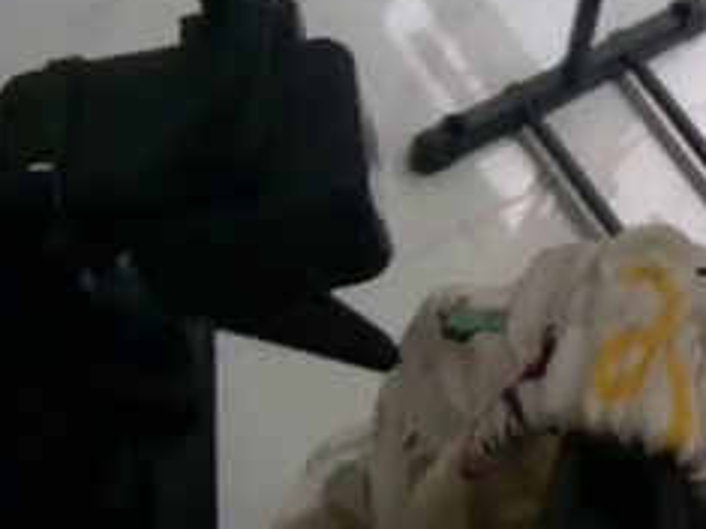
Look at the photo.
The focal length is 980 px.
quick q: the point at column 467, row 127 under 1.8 meters from the cam?
A) Yes B) No
A) Yes
quick q: the point at column 434, row 22 under 3 meters from the cam?
A) Yes B) No
A) Yes
quick q: the point at column 401, row 184 under 0.73 meters from the cam?
A) Yes B) No
B) No
quick q: the point at column 509, row 229 under 0.6 meters from the cam?
A) No B) Yes
A) No
quick q: the point at column 404, row 25 under 0.48 meters from the cam?
A) Yes B) No
B) No
quick q: the point at column 692, row 148 under 0.62 meters from the cam?
A) Yes B) No
B) No
What is the direct line distance between the point at column 434, row 22 and the point at column 692, row 148?
A) 0.21 meters B) 0.33 meters
B) 0.33 meters
